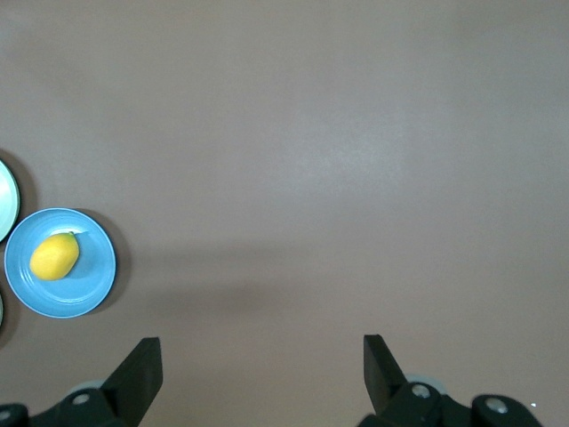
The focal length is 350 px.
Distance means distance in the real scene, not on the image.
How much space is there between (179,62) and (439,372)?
2.406 feet

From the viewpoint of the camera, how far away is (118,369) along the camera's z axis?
0.393ft

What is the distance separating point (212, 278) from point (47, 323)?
0.33m

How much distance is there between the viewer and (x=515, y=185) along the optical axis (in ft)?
1.99

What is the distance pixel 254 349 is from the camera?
635mm

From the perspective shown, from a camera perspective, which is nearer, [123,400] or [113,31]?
[123,400]

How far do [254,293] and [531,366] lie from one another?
1.728 ft

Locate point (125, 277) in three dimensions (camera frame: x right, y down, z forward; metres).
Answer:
(-0.296, 0.116, 0.630)

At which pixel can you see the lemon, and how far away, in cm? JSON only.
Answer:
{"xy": [53, 256], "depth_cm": 56.2}

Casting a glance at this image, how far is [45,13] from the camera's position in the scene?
602 mm

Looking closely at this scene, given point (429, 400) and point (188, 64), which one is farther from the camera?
point (188, 64)

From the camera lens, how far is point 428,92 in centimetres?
59.9

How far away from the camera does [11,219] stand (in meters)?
0.60

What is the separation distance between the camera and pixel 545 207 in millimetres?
608

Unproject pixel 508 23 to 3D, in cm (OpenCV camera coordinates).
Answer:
(38.3, -33.1, 58.9)

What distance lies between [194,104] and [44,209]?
0.34m

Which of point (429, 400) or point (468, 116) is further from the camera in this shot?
point (468, 116)

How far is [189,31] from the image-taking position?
1.968ft
